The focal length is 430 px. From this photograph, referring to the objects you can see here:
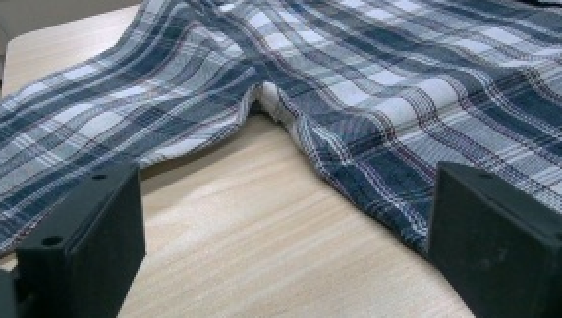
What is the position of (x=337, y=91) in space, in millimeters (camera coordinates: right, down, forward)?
(32, -40, 252)

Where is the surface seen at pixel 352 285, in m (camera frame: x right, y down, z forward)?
(0.025, 0.044, 0.151)

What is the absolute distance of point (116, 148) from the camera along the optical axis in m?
0.225

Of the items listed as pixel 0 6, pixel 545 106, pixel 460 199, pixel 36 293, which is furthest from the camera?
pixel 0 6

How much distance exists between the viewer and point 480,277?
8.5cm

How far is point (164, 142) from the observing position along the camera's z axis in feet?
0.737

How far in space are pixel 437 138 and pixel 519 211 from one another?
5.43 inches

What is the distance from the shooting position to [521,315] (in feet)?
0.242

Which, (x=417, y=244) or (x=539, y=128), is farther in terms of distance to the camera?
(x=539, y=128)

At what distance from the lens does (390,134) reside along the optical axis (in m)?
0.211

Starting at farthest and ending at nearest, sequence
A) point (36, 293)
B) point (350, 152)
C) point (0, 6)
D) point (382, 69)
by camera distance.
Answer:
point (0, 6) > point (382, 69) > point (350, 152) > point (36, 293)

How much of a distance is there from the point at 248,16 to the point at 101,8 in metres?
1.359

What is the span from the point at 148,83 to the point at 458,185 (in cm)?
24.3

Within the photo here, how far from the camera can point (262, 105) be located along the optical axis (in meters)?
0.244

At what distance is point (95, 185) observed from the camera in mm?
87

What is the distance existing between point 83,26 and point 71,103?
7.46 inches

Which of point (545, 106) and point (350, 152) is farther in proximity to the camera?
point (545, 106)

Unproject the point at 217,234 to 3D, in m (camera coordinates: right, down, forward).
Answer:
(-0.027, 0.031, 0.175)

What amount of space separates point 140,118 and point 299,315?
0.154 m

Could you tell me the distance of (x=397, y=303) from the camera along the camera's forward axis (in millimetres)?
144

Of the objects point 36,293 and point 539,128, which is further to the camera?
point 539,128

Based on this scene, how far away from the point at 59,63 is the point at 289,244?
0.283 m

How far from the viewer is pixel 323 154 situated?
20.3 centimetres
